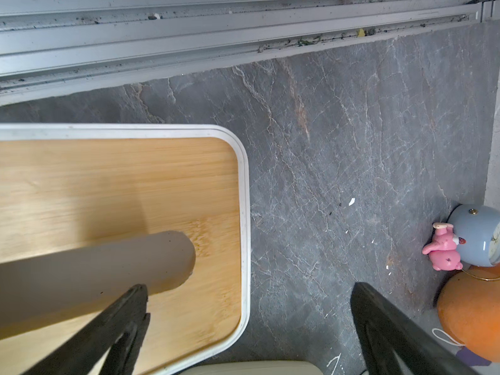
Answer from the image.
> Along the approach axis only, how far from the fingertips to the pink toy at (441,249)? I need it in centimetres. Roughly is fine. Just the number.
17
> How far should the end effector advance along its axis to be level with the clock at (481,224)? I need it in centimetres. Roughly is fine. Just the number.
18
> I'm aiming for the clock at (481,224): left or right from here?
right
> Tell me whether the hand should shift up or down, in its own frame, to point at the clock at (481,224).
down
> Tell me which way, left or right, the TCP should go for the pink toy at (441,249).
right
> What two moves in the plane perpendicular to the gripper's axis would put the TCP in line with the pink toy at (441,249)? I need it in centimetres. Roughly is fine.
right: 28; down: 14
